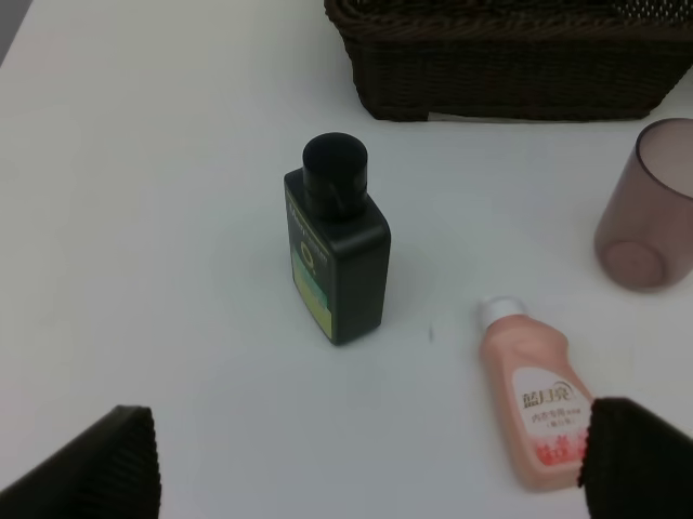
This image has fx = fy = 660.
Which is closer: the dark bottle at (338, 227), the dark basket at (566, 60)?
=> The dark bottle is the nearer one.
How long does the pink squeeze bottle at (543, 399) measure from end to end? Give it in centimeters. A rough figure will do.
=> Around 11 centimeters long.
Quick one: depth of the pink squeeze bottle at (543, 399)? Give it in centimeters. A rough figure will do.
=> The depth is 37 centimeters.
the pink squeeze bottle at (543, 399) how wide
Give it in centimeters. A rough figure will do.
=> About 5 centimeters.
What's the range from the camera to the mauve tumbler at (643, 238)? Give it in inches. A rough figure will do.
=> The camera is 16 inches from the mauve tumbler at (643, 238).
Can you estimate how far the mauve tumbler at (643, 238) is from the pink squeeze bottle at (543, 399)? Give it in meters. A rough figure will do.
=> Around 0.12 meters.
